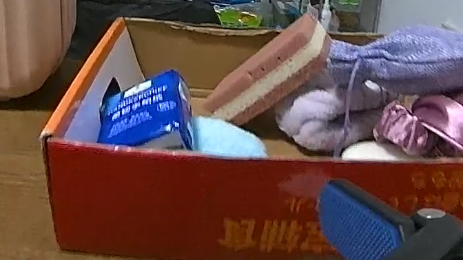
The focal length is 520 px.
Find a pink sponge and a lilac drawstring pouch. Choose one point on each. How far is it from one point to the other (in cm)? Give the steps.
Pink sponge: at (271, 73), depth ≈ 36.4 cm
Lilac drawstring pouch: at (422, 56), depth ≈ 29.1 cm
Difference across the image ≈ 8.4 cm
Depth difference = 36.4 - 29.1 = 7.3 cm
Total distance = √(difference across the image² + depth difference²) = √(8.4² + 7.3²) = 11.1 cm
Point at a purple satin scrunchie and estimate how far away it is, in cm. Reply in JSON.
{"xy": [429, 125], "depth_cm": 27.8}
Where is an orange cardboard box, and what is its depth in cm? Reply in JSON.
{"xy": [298, 204], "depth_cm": 23.7}
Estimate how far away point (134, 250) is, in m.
0.258
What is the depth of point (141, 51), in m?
0.458
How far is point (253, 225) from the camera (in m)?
0.244
